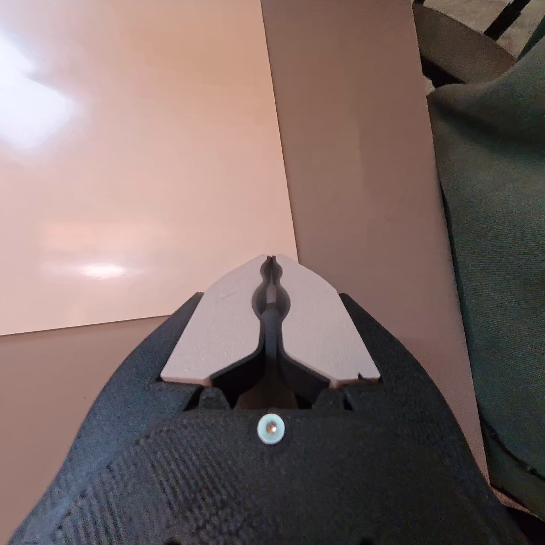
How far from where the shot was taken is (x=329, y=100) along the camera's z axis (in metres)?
0.180

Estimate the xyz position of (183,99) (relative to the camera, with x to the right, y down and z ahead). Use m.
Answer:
(-0.063, -0.123, 0.162)

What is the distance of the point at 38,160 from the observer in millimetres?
141

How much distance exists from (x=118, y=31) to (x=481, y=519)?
290 millimetres

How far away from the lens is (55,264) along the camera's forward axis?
0.133 m

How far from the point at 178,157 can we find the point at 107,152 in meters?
0.044

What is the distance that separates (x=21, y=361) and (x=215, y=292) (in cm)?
12.0

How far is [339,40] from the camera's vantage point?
0.191 m

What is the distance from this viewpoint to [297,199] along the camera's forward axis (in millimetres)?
162

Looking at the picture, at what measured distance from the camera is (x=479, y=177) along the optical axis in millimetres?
149

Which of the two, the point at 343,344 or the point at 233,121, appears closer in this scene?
the point at 343,344

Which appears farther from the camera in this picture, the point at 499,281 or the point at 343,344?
the point at 499,281

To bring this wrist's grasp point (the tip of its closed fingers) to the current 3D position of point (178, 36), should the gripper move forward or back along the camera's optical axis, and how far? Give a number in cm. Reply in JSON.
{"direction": "forward", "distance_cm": 2.6}

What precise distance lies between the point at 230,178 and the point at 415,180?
0.466 feet

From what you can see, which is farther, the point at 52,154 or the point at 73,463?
the point at 52,154

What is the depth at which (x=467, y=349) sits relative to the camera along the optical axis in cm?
15.9

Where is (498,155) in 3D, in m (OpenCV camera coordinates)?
(0.144, -0.075, 0.146)

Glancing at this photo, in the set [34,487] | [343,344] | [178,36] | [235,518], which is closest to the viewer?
[235,518]

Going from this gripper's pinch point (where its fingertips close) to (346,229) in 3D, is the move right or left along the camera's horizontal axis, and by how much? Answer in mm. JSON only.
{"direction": "right", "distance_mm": 53}

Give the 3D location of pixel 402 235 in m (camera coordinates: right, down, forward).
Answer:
(0.096, -0.027, 0.168)

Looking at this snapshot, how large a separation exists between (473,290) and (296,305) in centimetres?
13.5

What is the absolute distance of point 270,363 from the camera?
0.460 ft

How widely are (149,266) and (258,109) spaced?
0.137m

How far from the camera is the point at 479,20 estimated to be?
4.192 ft

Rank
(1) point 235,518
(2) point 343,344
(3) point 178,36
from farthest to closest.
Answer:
(3) point 178,36 > (2) point 343,344 > (1) point 235,518

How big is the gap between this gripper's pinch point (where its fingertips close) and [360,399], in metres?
0.098

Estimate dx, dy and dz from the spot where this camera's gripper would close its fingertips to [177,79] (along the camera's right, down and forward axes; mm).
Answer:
(-68, -129, 20)
